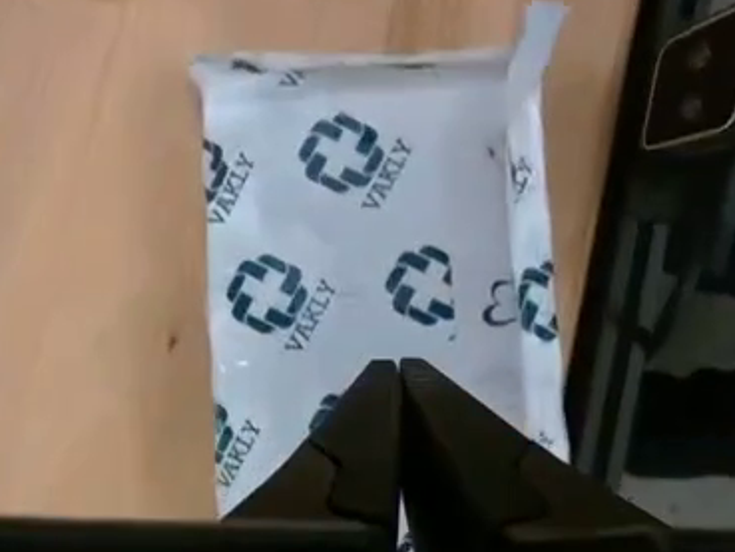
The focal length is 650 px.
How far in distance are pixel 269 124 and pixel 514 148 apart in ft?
0.31

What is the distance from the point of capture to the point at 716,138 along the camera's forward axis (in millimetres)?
221

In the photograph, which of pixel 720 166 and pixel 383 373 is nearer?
pixel 383 373

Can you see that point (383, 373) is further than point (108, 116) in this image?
No

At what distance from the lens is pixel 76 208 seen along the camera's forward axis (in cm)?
22.4

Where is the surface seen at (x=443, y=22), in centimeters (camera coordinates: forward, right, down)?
(25.6, 2.9, -9.9)

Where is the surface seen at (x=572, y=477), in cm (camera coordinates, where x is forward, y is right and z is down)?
(6.7, 2.1, 2.0)

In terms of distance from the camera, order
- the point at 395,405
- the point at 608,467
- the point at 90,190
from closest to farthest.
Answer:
the point at 395,405, the point at 90,190, the point at 608,467

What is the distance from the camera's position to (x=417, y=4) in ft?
0.83

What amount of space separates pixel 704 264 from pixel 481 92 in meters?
0.10

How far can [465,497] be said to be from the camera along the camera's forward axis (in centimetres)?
6.5

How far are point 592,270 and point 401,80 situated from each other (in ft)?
0.35

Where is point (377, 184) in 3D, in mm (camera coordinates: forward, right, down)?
(243, 3, -34)

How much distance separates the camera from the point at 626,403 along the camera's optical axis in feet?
0.86

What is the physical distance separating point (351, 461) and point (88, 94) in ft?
0.67

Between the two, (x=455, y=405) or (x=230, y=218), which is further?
(x=230, y=218)

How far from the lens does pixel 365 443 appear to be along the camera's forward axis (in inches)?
2.88

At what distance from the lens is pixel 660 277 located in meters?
0.26

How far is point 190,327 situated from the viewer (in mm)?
231

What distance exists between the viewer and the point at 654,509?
0.27m

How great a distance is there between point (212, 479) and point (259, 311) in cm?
6.3

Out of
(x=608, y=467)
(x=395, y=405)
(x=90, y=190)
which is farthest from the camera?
(x=608, y=467)

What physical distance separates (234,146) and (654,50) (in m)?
0.17
